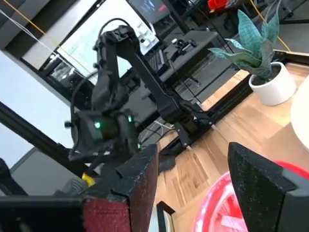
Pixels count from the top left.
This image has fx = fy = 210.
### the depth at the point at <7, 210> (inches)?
1.5in from the camera.

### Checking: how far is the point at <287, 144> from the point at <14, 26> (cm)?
Estimated: 394.4cm.

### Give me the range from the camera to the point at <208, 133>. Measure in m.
Approximately 0.670m.

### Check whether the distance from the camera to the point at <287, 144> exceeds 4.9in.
Yes.

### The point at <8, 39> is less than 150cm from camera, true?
No.

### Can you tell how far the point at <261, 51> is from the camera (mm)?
It's about 471mm away.

